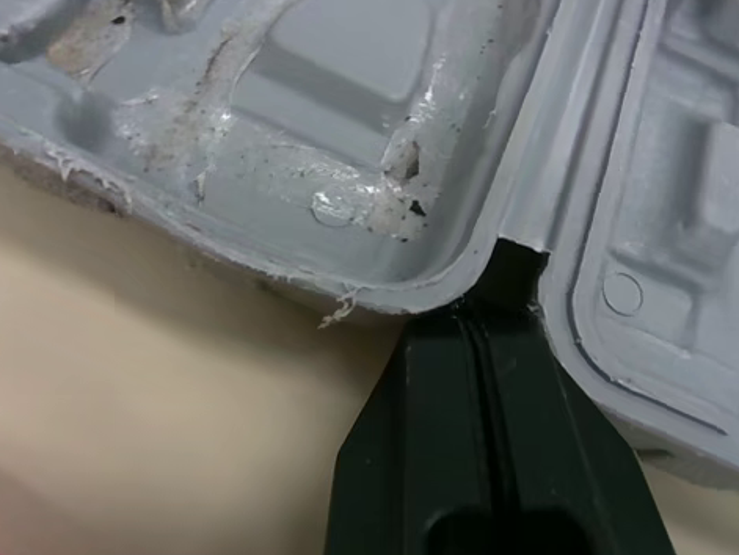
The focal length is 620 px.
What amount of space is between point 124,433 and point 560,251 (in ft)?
0.241

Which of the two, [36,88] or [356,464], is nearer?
[356,464]

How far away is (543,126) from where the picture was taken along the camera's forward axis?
9.4cm

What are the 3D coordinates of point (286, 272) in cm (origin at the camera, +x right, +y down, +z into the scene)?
(-1.0, -0.1, 7.9)

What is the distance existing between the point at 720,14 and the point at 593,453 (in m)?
0.107

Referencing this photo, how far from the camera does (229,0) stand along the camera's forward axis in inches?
4.48

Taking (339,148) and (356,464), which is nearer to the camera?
(356,464)

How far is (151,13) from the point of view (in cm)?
10.9

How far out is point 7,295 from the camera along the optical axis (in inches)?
4.21

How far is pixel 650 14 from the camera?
0.363 ft

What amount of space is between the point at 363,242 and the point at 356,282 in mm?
24

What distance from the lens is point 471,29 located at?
119mm

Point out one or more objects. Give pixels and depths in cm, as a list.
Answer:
- hinge notch (509, 264): 8.4 cm

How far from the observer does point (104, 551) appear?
0.095 metres

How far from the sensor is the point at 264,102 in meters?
0.107

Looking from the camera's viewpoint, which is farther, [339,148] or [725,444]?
[339,148]

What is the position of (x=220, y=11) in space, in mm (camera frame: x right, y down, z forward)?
(-27, -48, 113)

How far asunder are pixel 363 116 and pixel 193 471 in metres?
0.065
